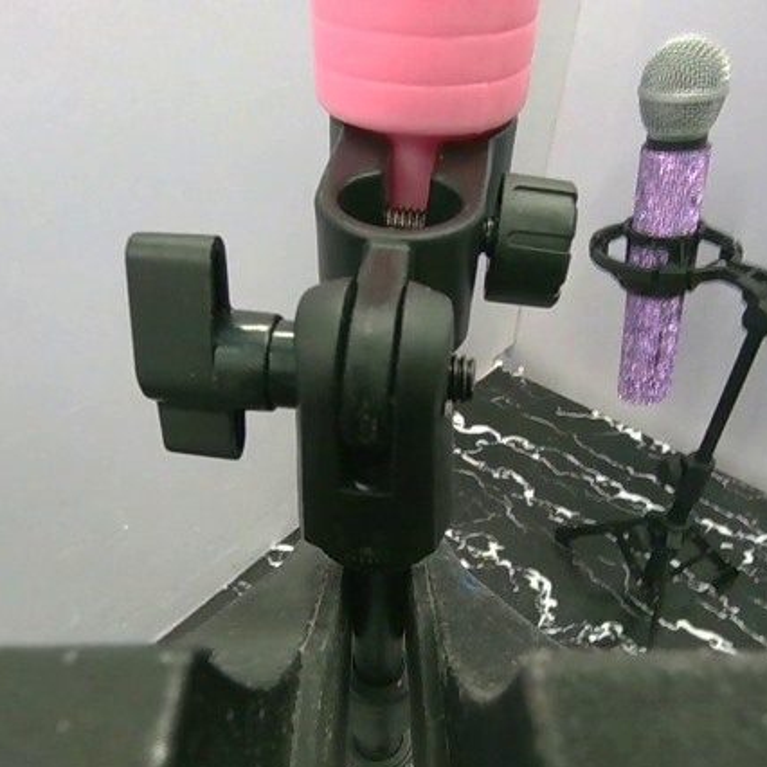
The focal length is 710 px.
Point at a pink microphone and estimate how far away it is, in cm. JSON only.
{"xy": [425, 62], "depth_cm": 8.8}
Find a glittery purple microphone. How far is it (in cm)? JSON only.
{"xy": [668, 191], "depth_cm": 43.1}
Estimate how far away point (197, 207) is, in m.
0.43
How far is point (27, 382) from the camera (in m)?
0.39
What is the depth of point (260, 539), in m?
0.63
